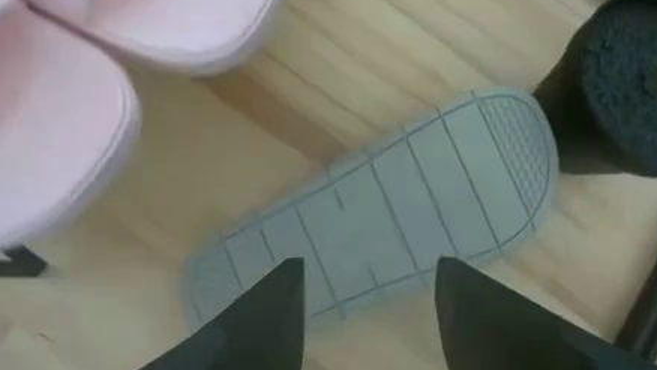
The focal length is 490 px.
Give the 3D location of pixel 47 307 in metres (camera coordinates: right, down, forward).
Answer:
(-0.184, 0.081, 0.315)

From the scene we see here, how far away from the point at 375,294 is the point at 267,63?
0.19m

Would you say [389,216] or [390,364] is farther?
[390,364]

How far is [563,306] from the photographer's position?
361 mm

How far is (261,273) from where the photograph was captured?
0.29 meters

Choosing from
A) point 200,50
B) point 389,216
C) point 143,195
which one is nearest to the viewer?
point 200,50

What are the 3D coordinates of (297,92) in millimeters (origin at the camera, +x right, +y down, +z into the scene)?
(-23, -69, 361)

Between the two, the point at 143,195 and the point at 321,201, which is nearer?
the point at 321,201

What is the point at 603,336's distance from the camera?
0.36 metres

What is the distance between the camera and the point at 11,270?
31.6 centimetres

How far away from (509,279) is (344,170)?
16.1cm

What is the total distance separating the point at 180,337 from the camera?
32.2cm

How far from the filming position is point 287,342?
77 millimetres

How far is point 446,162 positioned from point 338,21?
0.15m

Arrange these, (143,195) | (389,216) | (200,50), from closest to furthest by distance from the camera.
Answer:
(200,50) < (389,216) < (143,195)

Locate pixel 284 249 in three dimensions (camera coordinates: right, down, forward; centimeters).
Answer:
(-2.7, 3.9, 29.4)

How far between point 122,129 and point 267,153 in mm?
184

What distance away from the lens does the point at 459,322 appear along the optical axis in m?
0.09

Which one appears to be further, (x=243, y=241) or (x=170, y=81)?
(x=170, y=81)

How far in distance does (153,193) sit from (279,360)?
0.29 metres

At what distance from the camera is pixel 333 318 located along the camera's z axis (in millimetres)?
288

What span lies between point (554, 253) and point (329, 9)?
0.26 metres

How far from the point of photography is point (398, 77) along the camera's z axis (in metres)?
0.37
